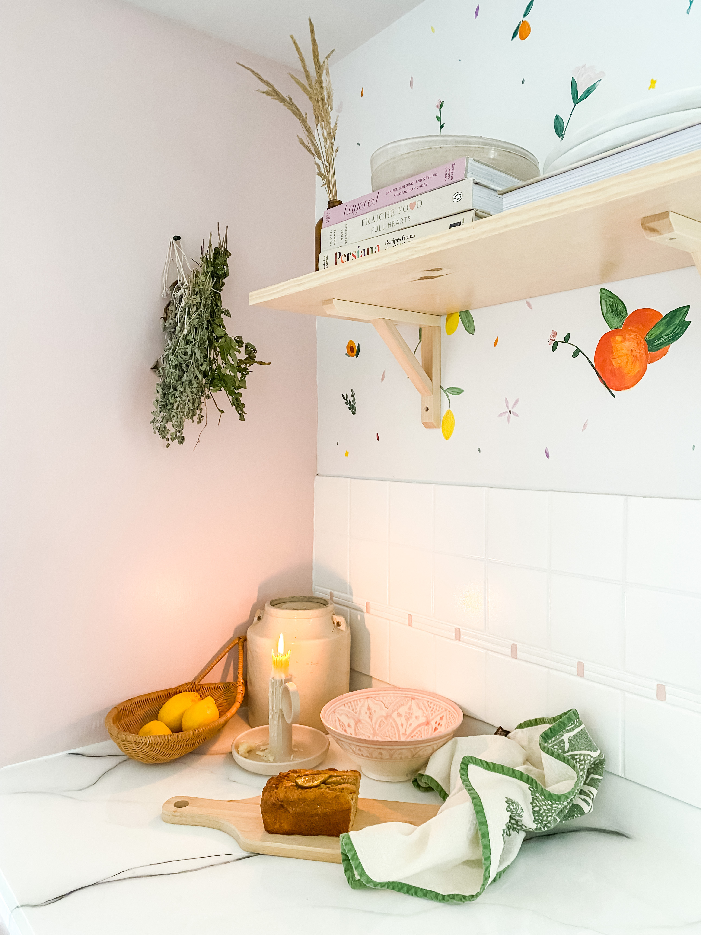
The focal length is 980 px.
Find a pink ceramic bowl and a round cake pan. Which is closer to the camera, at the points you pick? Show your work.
Pink ceramic bowl: at (391, 729), depth: about 169.1 cm
Round cake pan: at (443, 152), depth: about 138.3 cm
Depths: 138.3 < 169.1
Closer to the camera: round cake pan
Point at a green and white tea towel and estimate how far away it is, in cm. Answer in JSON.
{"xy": [480, 810], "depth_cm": 129.8}
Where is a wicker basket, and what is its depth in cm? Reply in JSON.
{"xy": [155, 700], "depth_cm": 176.3}
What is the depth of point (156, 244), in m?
1.78
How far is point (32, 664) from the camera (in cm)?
164.9
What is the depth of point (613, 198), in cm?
111.0
